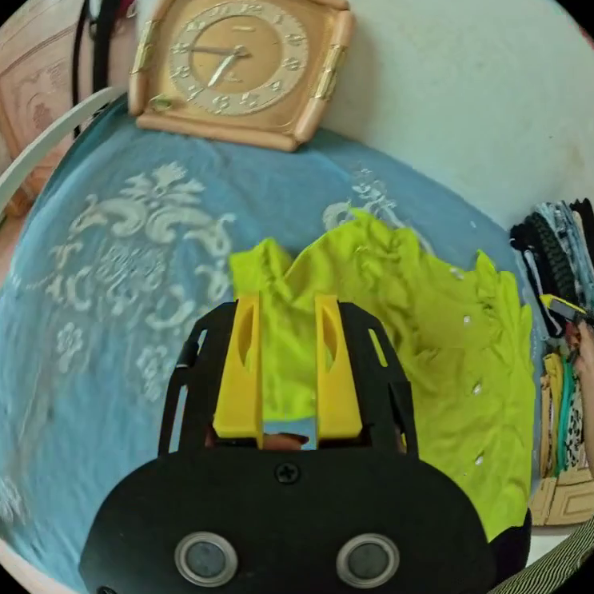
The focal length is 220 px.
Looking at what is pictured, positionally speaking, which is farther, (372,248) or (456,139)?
(456,139)

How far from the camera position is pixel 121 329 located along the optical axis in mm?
195

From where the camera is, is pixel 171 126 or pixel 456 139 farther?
pixel 456 139

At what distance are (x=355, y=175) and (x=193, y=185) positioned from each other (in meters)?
0.314

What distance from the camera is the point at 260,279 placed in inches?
9.80

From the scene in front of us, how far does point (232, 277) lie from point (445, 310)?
0.352 meters

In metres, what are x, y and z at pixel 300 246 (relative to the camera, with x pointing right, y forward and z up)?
(0.006, 0.307, 0.070)

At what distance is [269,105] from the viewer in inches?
13.32

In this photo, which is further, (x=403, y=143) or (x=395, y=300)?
(x=403, y=143)

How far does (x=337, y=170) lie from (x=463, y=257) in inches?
13.57

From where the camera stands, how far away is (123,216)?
24.3 centimetres

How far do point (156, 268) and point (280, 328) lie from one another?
0.163m

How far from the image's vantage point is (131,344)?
0.194 meters

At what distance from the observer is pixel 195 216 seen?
0.277 meters

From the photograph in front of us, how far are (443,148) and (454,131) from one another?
0.062 meters

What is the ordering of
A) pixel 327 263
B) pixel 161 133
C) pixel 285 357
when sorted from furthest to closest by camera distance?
pixel 161 133
pixel 327 263
pixel 285 357

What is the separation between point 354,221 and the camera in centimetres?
32.3

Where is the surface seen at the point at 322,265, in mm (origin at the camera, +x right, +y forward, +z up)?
(32, 277, 39)

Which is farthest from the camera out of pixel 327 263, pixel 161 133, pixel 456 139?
pixel 456 139

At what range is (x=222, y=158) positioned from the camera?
1.104 ft

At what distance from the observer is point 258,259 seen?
0.850 ft

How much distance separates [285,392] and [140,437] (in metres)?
0.156

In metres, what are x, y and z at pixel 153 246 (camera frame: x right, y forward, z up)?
(-0.178, 0.242, 0.064)
